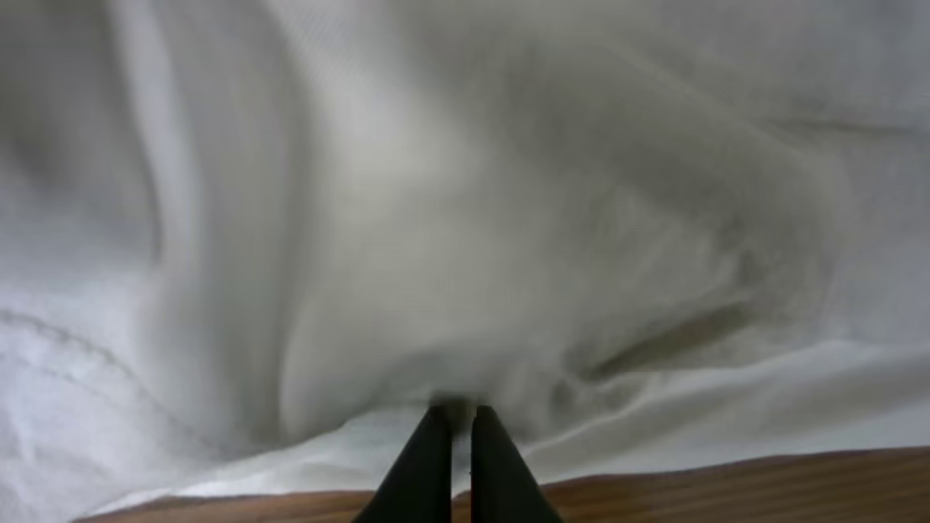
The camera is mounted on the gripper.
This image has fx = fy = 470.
The side-to-side move that centers the gripper on the white cloth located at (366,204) is 0.016 m left.
In the wrist camera image, the vertical offset of the white cloth from the gripper's pointing line is 0.046 m up.
In camera coordinates, the white cloth has a depth of 0.079 m.
